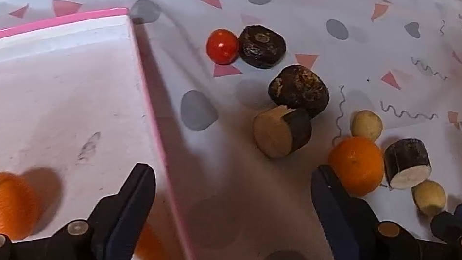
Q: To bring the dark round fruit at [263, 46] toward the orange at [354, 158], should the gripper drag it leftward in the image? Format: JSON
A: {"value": "no"}
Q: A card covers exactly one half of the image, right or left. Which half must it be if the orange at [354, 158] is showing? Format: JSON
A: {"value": "left"}
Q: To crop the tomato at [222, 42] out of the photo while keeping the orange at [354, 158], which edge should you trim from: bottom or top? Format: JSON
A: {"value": "top"}
